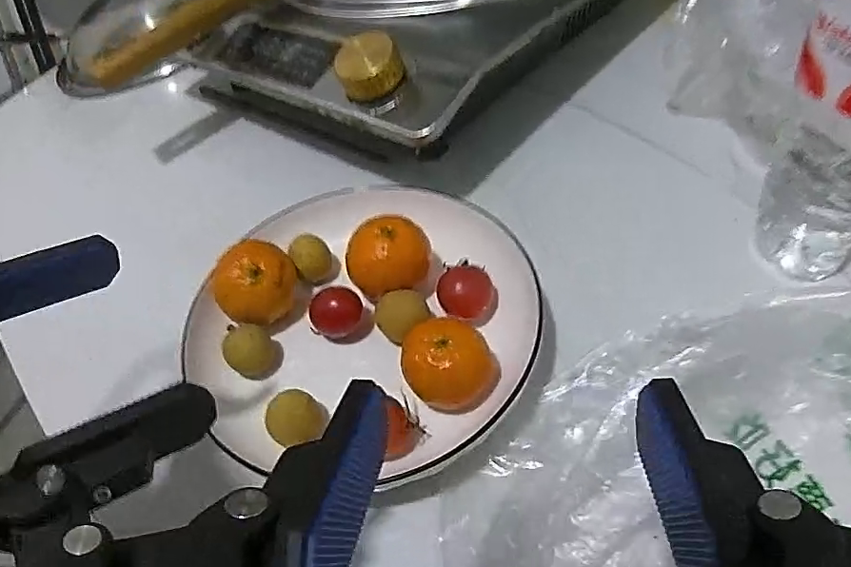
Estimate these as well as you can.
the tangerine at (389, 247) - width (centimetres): 4
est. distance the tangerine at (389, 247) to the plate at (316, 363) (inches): 3
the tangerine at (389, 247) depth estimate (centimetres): 28
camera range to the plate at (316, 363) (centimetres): 27
